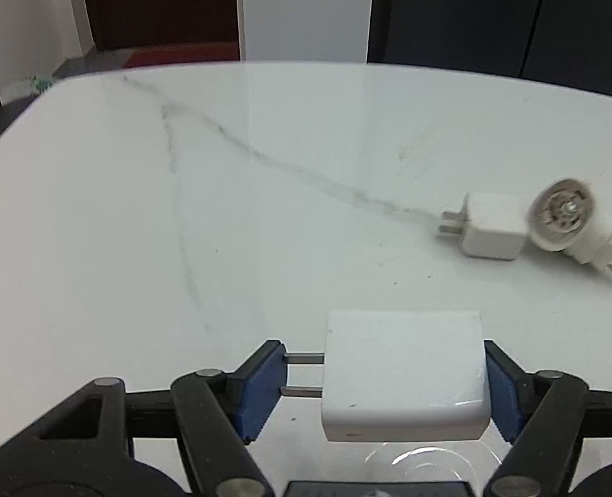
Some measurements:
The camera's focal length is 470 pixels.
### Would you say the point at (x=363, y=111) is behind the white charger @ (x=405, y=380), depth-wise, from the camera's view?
yes

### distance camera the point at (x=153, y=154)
Estimated at 0.411 m.

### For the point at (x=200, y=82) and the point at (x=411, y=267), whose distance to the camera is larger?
The point at (x=200, y=82), I'd say.

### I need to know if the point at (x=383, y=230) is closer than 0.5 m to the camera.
yes

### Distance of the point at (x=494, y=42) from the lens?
1.167 m from the camera.

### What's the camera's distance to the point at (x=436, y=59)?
I'd say 1.241 m.

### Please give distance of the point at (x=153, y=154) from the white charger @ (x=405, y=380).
Around 0.354 m, point to point.

